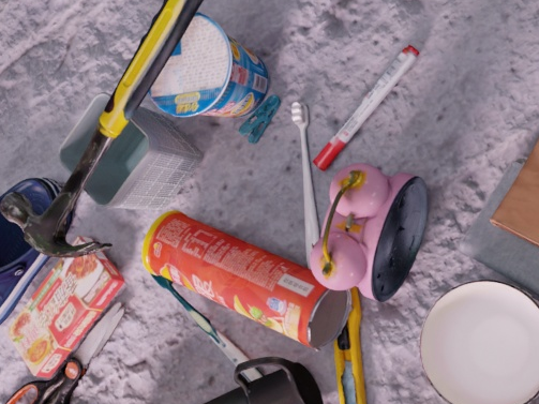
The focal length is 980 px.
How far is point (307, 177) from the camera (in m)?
0.969
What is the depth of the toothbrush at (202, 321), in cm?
103.2
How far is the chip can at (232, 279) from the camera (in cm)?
97.0
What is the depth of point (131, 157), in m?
0.977
